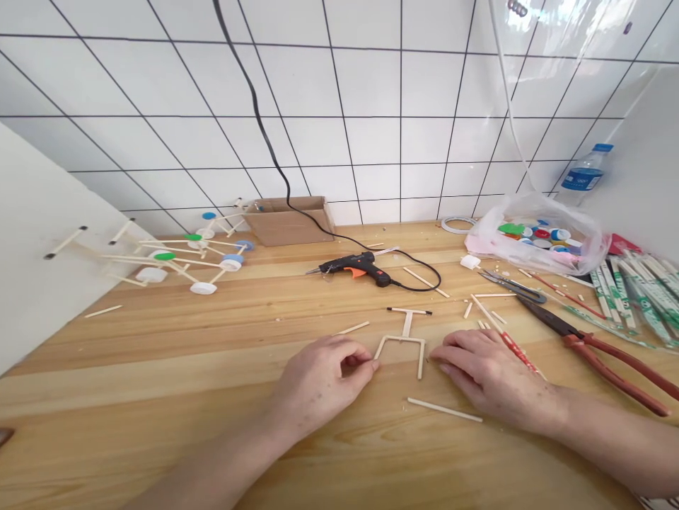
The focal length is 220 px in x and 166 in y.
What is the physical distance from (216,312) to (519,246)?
518 millimetres

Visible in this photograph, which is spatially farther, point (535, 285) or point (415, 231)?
point (415, 231)

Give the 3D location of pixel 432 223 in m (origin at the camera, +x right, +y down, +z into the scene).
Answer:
(0.232, -0.108, 0.527)

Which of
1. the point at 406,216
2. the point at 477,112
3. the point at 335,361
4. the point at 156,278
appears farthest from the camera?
the point at 406,216

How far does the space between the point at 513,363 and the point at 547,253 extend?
276 mm

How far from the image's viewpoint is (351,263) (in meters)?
0.411

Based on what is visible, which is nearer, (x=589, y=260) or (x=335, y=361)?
(x=335, y=361)

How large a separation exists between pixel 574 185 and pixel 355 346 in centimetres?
60.8

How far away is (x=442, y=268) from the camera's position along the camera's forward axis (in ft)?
1.244

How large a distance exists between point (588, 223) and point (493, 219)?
15.6 cm

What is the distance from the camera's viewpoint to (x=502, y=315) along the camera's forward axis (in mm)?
271

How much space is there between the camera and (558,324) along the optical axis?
0.232 meters

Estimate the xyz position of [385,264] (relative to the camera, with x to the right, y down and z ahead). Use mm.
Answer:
(87, 25, 419)

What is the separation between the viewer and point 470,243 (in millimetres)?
397

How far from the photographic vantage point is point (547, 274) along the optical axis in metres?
0.315

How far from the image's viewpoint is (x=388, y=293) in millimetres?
361

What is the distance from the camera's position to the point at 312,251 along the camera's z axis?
0.517 m

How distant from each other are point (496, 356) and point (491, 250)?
267 millimetres

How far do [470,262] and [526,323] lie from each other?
0.155 m

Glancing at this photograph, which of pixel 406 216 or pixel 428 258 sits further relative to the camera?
pixel 406 216

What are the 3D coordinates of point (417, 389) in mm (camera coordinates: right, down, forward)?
(84, 198, 231)

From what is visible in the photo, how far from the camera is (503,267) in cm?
35.0

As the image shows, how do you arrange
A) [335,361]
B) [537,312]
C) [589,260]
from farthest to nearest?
1. [589,260]
2. [537,312]
3. [335,361]
